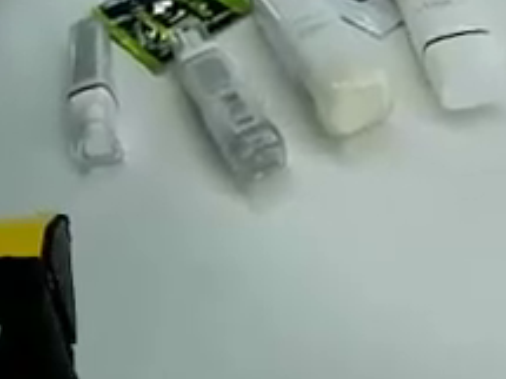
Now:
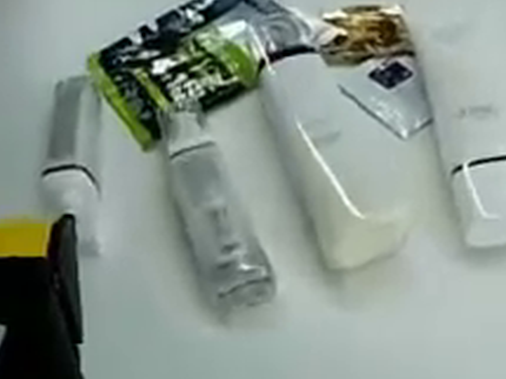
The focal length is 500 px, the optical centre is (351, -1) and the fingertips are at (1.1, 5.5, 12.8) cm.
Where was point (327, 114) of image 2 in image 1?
[311, 12]
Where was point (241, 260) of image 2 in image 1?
[255, 128]
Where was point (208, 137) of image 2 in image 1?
[214, 45]
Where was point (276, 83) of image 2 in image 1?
out of view
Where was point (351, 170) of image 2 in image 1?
[337, 50]
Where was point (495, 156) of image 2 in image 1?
[456, 32]
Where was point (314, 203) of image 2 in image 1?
[309, 82]
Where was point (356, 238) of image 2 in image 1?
[349, 103]
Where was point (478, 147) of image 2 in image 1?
[442, 27]
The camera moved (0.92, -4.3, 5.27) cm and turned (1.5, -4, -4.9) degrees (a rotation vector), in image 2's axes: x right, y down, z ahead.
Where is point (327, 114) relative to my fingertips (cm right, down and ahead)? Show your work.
Same point in image 1: (311, 12)
Lens distortion: small
Corrected for the turn = (311, 12) rotated by (-1.5, 4, 4.9) degrees = (344, 23)
Parallax in y = 23 - 114 = -91 px
Pixels from centre = 23 - (-1) = 24 px
Depth = (focal length * move down - pixels from centre * move ahead) / parallax = (500 * (-4.3) - 24 * 5.27) / (-91) = (-2150 - 126.48) / (-91) = -2276.48 / (-91) = 25.0 cm
Right of the camera ~ -1.3 cm
Down from the camera ~ 5.9 cm
Offset = (right, down, depth) - fingertips = (-1.3, 5.9, 25.0) - (1.1, 5.5, 12.8) = (-2.4, 0.4, 12.2) cm
Is that point where the fingertips would close? no
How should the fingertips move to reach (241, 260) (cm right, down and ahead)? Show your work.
Same point in image 1: (255, 128)
Lens distortion: too large to triangulate
Depth by eye ~ 18.5 cm
Right of the camera ~ -4.6 cm
Down from the camera ~ 10.9 cm
Offset = (right, down, depth) - fingertips = (-4.6, 10.9, 18.5) - (1.1, 5.5, 12.8) = (-5.7, 5.4, 5.7) cm
Is that point where the fingertips would close? no
